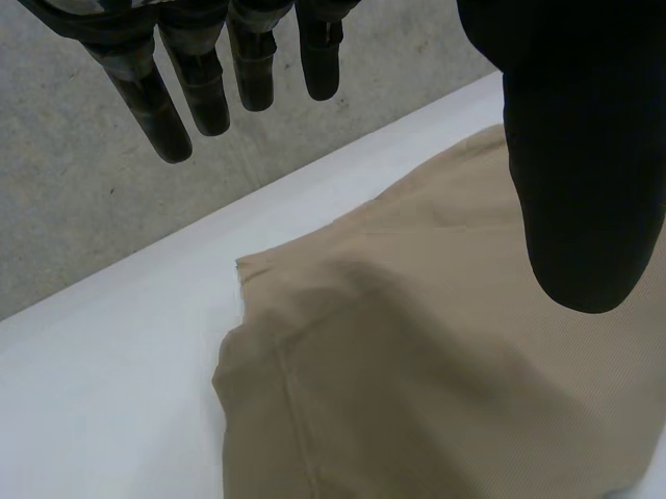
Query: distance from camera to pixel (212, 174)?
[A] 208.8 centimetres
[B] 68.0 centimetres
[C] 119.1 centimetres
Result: [B] 68.0 centimetres
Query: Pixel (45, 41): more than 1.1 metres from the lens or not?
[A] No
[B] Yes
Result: [A] No
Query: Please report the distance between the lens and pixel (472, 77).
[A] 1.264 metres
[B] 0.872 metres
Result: [B] 0.872 metres
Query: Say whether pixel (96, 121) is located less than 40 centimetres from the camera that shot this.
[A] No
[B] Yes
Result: [A] No
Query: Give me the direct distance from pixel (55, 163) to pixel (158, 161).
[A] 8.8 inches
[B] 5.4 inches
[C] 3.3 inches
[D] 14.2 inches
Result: [B] 5.4 inches
